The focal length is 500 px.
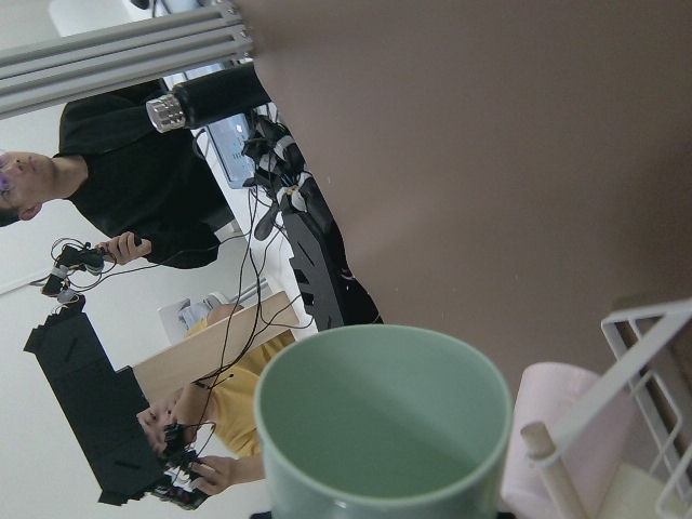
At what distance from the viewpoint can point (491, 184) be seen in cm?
44.4

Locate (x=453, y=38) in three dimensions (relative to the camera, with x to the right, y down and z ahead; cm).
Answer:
(8.7, -18.3, 40.9)

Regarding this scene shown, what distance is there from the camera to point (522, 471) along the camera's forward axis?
0.312 metres

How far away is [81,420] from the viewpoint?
104.3 cm

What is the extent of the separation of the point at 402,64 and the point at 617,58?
20.1 cm

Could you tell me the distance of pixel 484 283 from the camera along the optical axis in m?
0.505

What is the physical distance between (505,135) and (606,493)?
0.268 meters

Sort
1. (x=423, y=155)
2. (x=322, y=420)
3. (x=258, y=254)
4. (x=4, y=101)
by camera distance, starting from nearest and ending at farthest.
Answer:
1. (x=322, y=420)
2. (x=423, y=155)
3. (x=4, y=101)
4. (x=258, y=254)

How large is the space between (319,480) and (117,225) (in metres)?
1.525

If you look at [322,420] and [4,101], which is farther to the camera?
[4,101]

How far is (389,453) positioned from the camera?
0.543 feet

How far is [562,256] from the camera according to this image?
0.415 m

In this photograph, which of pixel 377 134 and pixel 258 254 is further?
pixel 258 254

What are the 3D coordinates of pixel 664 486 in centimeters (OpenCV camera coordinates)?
(20.5, 14.4, 32.2)

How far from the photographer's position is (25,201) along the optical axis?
140.2 centimetres

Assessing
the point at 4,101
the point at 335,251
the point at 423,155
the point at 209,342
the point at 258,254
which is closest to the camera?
the point at 423,155

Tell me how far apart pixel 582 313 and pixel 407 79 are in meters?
0.262

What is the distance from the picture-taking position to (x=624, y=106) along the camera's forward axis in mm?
325

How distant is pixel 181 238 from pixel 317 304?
845mm

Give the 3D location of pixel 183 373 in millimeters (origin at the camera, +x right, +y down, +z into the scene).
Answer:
(-374, 254, 1152)

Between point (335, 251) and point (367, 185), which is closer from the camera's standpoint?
point (367, 185)

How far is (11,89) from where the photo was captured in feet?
1.768

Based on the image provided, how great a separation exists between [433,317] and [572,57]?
0.338 m
